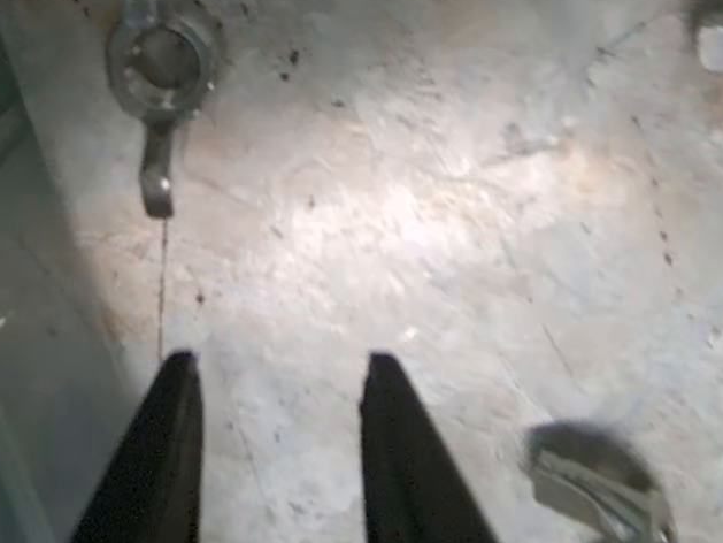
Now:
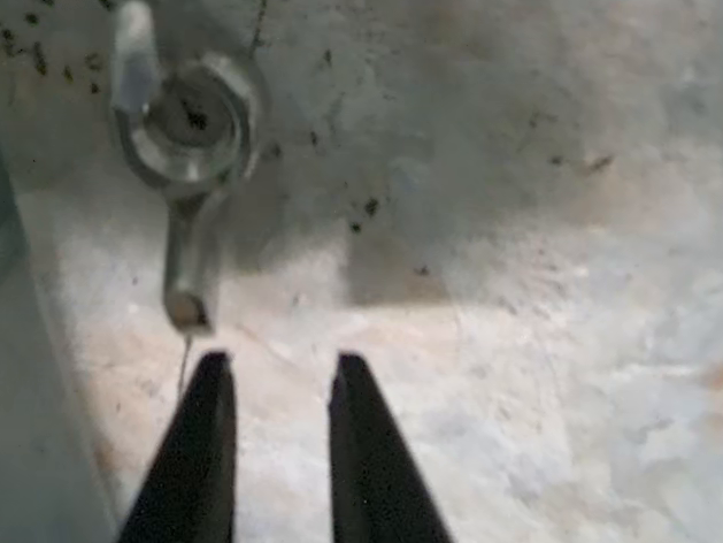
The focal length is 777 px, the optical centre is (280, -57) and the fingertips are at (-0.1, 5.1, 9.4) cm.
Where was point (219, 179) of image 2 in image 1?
[187, 108]
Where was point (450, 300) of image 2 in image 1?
[362, 124]
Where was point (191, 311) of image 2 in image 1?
[163, 205]
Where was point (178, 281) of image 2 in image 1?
[155, 182]
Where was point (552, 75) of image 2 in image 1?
out of view
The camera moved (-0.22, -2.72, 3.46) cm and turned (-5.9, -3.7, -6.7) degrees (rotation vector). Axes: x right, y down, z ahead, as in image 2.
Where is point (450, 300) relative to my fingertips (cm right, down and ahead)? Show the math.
Match in image 1: (362, 124)
Lens distortion: small
With the camera's turn undone = (362, 124) rotated by (5.9, 3.7, 6.7) degrees = (394, 54)
Shift in y = 54 − 300 = -246 px
Pixels from centre = 54 − (-57) = 111 px
Depth = (focal length × move down − pixels from centre × move ahead) ÷ shift = (777 × (-2.72) − 111 × 3.46) ÷ (-246) = (-2113.44 − 384.06) ÷ (-246) = -2497.5 ÷ (-246) = 10.2 cm
Right of the camera ≈ 2.2 cm
Down from the camera ≈ 4.3 cm
Offset = (right, down, depth) − fingertips = (2.2, 4.3, 10.2) − (-0.1, 5.1, 9.4) = (2.3, -0.8, 0.8) cm
Would closing now pinch that exact spot? maybe
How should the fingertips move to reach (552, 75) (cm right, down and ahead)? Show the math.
Match in image 1: out of view, so can't triangulate
Depth ≈ 9.4 cm
Right of the camera = (x − centre x) × depth ÷ focal length = (552 − 280) × 9.4 ÷ 777 = 3.3 cm
Down from the camera = (y − centre y) × depth ÷ focal length = (75 − (-57)) × 9.4 ÷ 777 = 1.6 cm
Offset = (right, down, depth) − fingertips = (3.3, 1.6, 9.4) − (-0.1, 5.1, 9.4) = (3.4, -3.5, 0.0) cm
Would closing now pinch that exact spot? no
